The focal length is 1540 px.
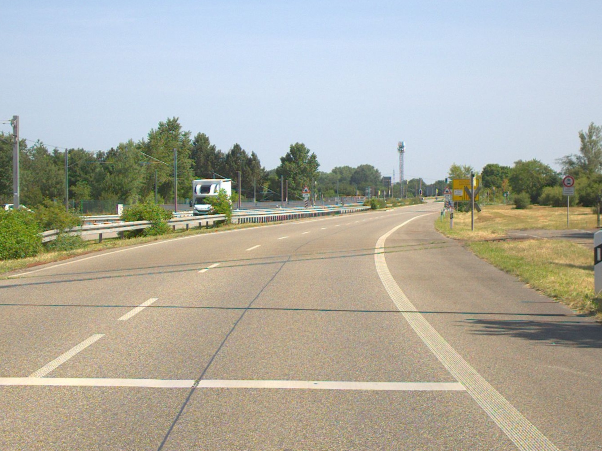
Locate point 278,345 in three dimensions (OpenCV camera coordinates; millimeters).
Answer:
(-231, 1236, 15917)

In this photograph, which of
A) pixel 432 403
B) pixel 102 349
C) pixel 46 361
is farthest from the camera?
pixel 102 349

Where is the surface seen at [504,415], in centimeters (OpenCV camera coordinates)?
(145, 135, 1099)

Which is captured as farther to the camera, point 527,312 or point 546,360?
point 527,312

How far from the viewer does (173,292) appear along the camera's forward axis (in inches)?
961

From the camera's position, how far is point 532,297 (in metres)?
23.5

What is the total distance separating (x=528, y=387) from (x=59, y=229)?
3436 cm

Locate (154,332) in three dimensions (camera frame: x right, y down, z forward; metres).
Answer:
(-1.63, 1.19, 17.10)

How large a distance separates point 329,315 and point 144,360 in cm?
558

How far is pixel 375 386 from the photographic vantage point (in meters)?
12.5

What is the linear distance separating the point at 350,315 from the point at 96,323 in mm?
3335

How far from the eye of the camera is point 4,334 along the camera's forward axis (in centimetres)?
1679

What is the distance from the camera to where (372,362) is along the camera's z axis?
1436 centimetres

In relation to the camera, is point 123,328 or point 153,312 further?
point 153,312

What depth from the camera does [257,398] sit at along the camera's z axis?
1174cm

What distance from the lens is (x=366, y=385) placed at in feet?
41.5

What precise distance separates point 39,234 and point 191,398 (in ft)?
94.5

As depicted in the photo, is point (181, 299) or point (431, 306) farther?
point (181, 299)

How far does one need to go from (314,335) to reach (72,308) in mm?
4972

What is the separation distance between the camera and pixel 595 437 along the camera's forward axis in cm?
1006

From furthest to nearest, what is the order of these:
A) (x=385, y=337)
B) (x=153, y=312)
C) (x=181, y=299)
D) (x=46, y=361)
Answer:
(x=181, y=299)
(x=153, y=312)
(x=385, y=337)
(x=46, y=361)

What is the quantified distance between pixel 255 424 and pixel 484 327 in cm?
812

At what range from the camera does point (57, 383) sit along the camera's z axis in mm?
12503
